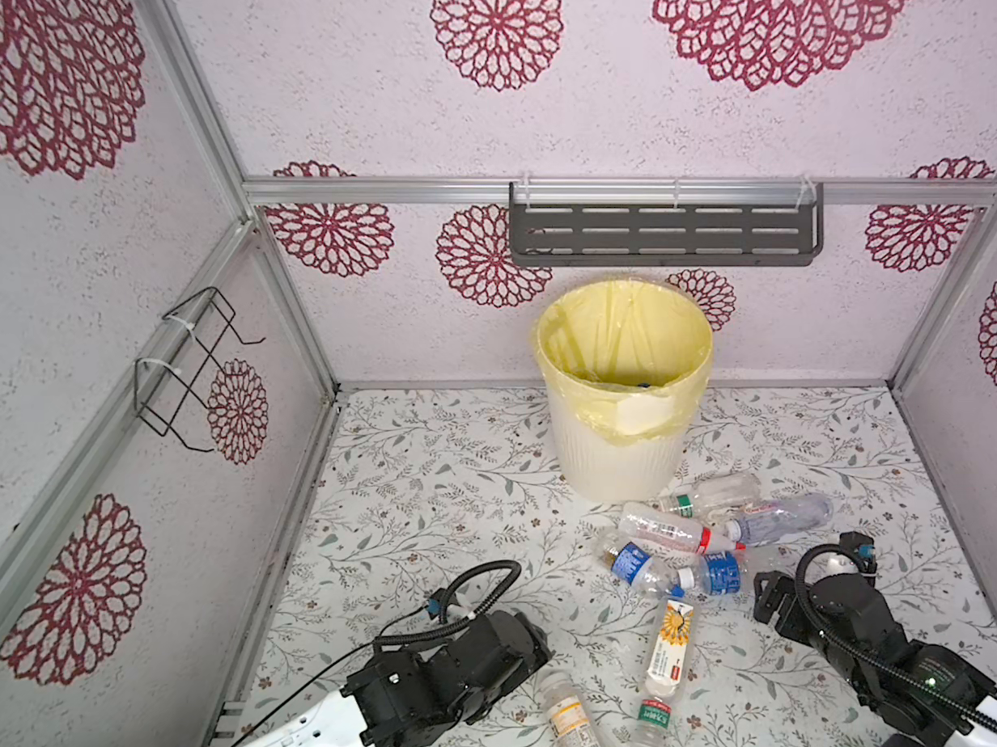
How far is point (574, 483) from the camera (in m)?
1.068
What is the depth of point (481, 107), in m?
0.865
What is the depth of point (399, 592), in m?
0.951
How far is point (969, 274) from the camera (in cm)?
104.4
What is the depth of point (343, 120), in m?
0.879
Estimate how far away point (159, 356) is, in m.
0.754
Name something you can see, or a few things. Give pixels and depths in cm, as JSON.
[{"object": "clear green-cap bottle", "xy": [745, 487], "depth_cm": 106.5}, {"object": "yellow plastic bin liner", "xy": [626, 359], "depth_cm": 107.9}, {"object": "white red-cap bottle", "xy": [669, 525], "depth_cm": 95.8}]
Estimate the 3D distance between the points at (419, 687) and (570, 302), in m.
0.631
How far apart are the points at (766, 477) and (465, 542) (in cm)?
54.6
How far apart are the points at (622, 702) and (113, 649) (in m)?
0.635
